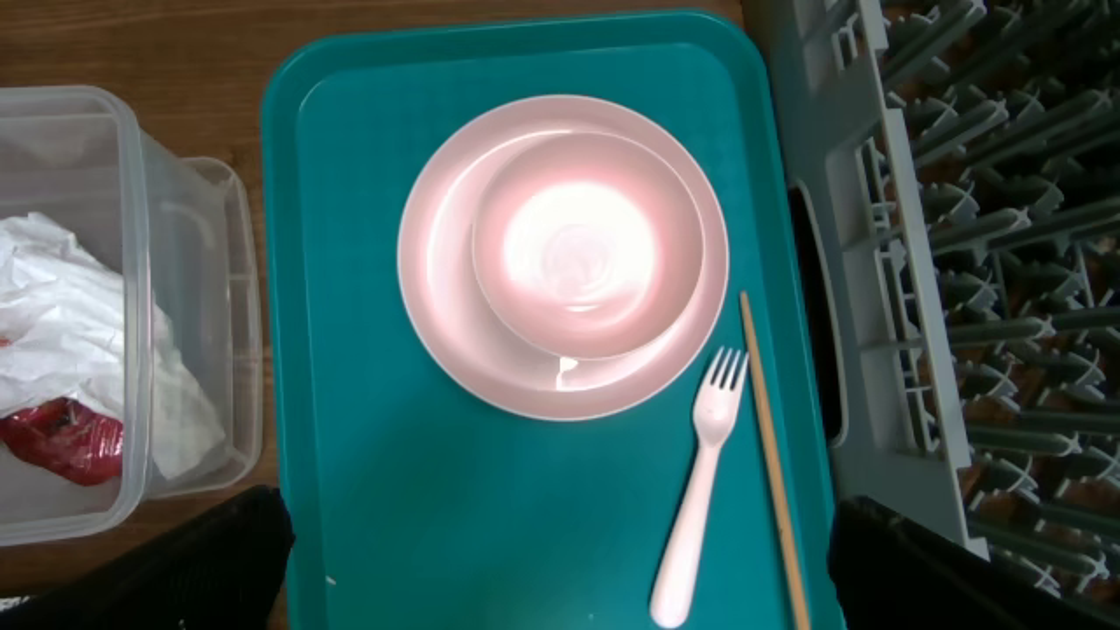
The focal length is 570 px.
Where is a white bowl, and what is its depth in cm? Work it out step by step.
Pixel: (588, 235)
Endpoints: (473, 245), (702, 245)
Apparent size = 702 - 473 = 229 px
Real size ≈ 12.9 cm
Distance from the camera = focal length * real size / apparent size = 570 * 12.9 / 229 = 32.1 cm
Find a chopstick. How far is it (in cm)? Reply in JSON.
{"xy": [795, 585], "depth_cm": 30.7}
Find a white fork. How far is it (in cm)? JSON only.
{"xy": [725, 378], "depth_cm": 32.9}
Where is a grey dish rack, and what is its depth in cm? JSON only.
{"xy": [947, 98], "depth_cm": 33.3}
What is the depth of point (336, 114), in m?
0.339
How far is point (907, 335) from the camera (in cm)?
26.6
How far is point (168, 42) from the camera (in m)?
0.346
